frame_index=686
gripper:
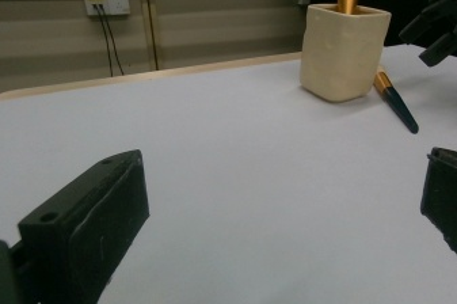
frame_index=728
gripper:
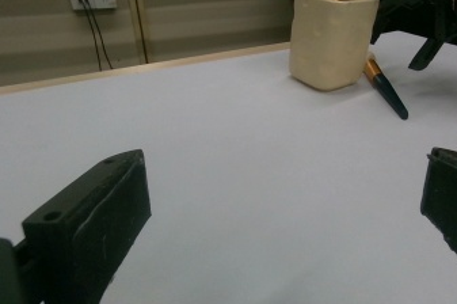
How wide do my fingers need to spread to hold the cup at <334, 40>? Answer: ~9.5 centimetres
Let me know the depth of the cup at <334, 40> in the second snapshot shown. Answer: ~34.0 centimetres
